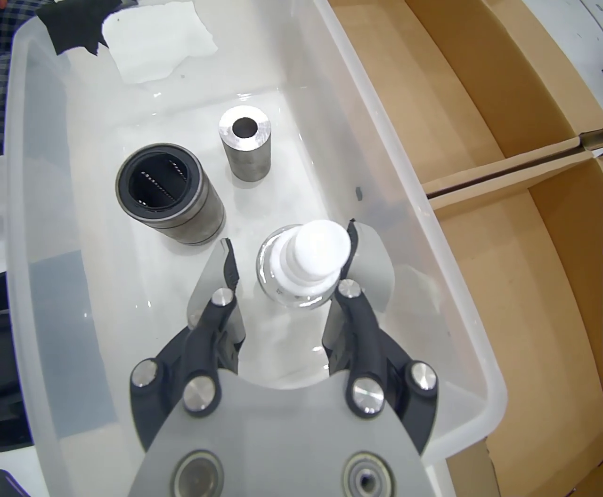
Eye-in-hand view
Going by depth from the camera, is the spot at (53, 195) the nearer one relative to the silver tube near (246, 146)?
No.

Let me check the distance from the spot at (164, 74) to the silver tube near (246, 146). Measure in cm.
10.6

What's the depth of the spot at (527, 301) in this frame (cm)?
20.1

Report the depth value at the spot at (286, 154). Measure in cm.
21.8

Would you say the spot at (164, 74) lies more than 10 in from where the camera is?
No.

